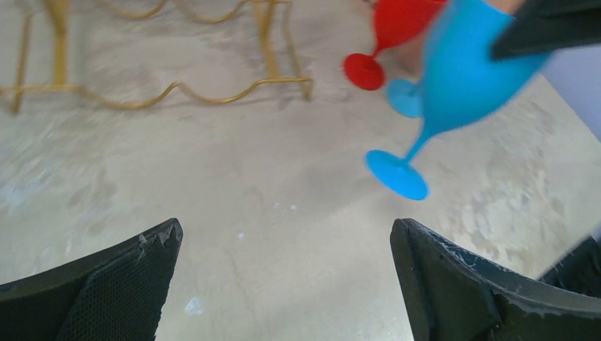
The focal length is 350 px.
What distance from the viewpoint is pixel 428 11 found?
1.329ft

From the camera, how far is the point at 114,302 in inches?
3.89

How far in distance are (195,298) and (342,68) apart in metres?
0.39

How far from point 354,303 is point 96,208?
29.3 cm

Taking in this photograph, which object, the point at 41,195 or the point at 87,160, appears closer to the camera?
the point at 41,195

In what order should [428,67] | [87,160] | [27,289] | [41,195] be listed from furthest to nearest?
[87,160] → [41,195] → [428,67] → [27,289]

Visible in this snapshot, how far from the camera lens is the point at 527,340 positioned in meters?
0.06

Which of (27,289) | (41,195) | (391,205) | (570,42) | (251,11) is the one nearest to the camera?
(27,289)

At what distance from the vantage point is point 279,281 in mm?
377

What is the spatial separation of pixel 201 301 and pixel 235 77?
0.952ft

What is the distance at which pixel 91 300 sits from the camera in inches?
3.48

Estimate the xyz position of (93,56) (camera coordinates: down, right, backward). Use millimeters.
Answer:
(-143, -259, -436)

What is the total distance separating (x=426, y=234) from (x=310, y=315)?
0.28 m

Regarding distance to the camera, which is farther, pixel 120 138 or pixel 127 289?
pixel 120 138

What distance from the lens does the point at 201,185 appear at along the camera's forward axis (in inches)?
15.73

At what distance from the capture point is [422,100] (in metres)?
0.30

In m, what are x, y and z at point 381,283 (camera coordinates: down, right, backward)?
(0.133, 0.096, -0.405)

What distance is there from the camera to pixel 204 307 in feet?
1.14

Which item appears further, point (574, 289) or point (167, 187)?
point (574, 289)

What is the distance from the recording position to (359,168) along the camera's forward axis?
46.8 cm

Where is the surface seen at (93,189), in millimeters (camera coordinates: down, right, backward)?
(19, -217, -368)

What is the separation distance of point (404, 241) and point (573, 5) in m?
0.20
